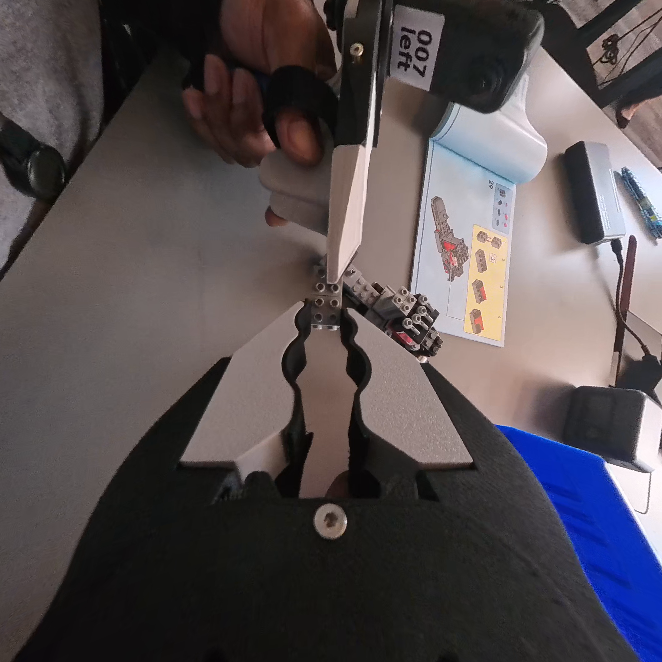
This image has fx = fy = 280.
* **camera-to-spot at pixel [454, 206] distance:** 29.2 centimeters
* **camera-to-spot at pixel [647, 245] distance:** 42.5 centimeters
* **sensor-to-spot at pixel [516, 18] distance:** 14.4 centimeters
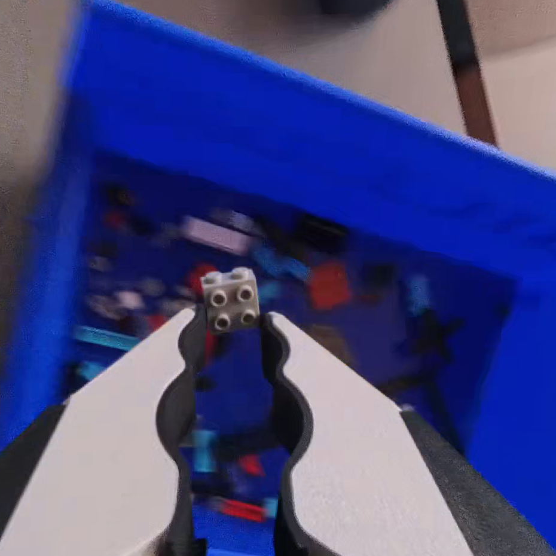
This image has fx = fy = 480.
* **camera-to-spot at pixel [488, 198] distance:** 24.1 centimeters
* **camera-to-spot at pixel [130, 82] distance:** 20.7 centimeters
* **sensor-to-spot at pixel [162, 430] distance:** 8.9 centimeters
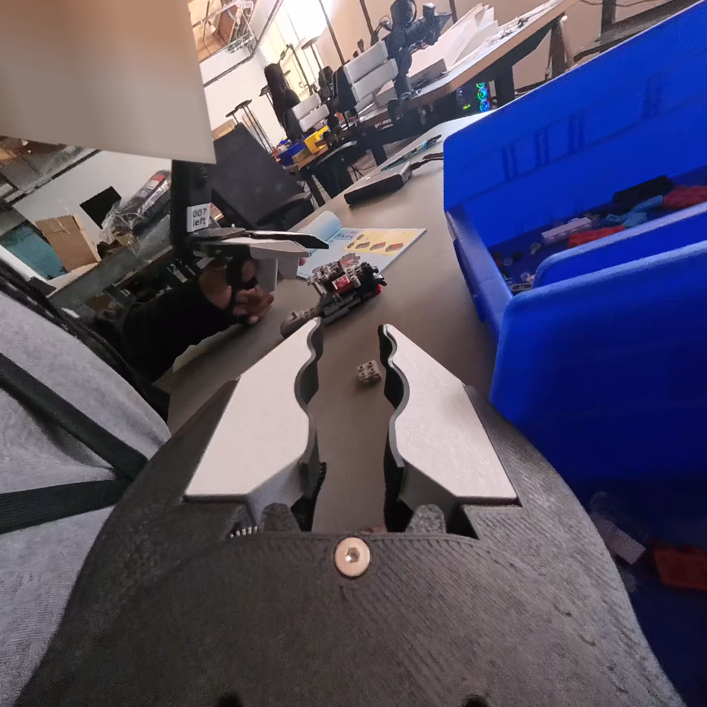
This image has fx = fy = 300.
* **camera-to-spot at pixel [686, 550] distance:** 10.1 centimeters
* **camera-to-spot at pixel [492, 290] distance:** 16.9 centimeters
* **sensor-to-spot at pixel [200, 311] distance:** 38.6 centimeters
